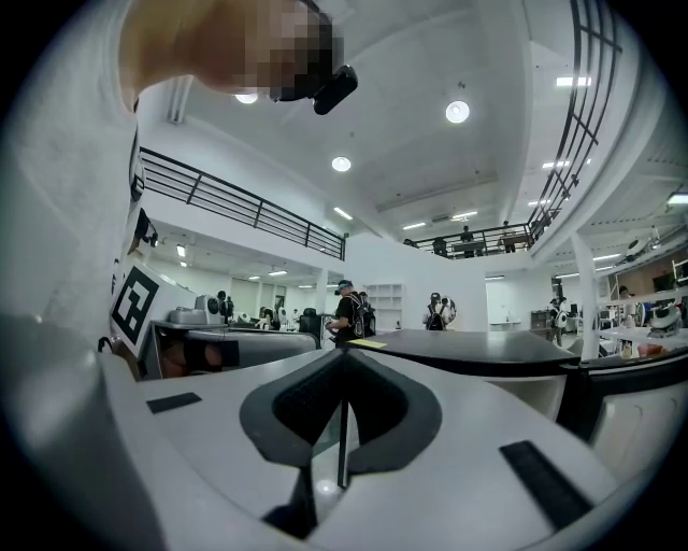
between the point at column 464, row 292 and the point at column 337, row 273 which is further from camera It's the point at column 337, row 273.
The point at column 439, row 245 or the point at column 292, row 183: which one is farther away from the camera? My answer is the point at column 439, row 245.
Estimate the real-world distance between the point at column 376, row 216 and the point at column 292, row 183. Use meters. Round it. I get 3.7m.
